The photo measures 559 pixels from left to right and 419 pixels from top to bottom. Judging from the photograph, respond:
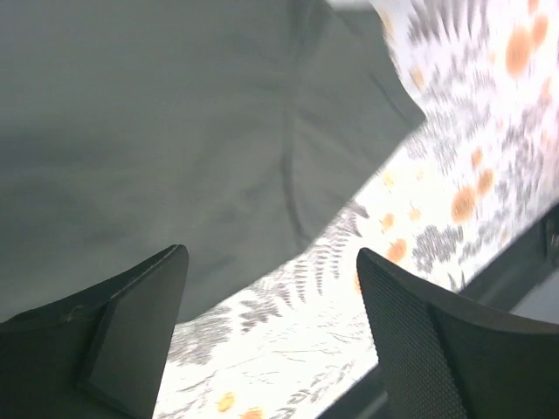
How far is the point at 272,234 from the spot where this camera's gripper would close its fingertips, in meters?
0.126

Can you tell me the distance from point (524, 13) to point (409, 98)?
0.587 feet

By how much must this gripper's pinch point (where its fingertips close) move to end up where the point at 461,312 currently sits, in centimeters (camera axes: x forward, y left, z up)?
(-7.3, -4.4, -0.5)

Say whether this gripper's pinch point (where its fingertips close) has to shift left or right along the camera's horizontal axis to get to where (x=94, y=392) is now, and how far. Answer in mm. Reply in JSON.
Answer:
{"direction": "left", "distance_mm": 38}

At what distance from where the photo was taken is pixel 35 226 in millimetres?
198

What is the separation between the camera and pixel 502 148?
0.394 m

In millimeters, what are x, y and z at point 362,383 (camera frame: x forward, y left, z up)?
(379, -100, -191)

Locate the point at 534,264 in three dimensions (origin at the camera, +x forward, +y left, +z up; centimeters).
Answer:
(50.3, -38.9, -7.8)

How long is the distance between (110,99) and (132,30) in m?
0.041

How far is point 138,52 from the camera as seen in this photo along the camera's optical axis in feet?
0.659

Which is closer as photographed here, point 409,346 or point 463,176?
point 409,346

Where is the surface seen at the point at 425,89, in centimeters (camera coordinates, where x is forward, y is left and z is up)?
(31.5, -14.2, 11.4)

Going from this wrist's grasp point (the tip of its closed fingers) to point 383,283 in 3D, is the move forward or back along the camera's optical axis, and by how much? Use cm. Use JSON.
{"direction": "back", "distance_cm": 3.8}

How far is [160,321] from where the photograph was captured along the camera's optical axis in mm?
117

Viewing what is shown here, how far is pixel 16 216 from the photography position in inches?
7.56

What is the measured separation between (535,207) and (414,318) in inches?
19.54

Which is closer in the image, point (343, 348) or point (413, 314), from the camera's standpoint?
point (413, 314)

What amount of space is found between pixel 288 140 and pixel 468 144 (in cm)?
22.3

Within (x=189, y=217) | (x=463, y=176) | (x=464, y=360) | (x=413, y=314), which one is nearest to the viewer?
(x=464, y=360)

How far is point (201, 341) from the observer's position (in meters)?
0.269

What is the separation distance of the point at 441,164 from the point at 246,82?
228 mm

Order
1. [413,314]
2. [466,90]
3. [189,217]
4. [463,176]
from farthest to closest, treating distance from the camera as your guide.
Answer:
1. [463,176]
2. [466,90]
3. [189,217]
4. [413,314]

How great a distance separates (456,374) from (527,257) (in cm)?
53.4

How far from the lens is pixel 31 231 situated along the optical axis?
0.197 m

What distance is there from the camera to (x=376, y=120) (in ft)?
0.972

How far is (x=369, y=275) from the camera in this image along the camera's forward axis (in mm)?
128
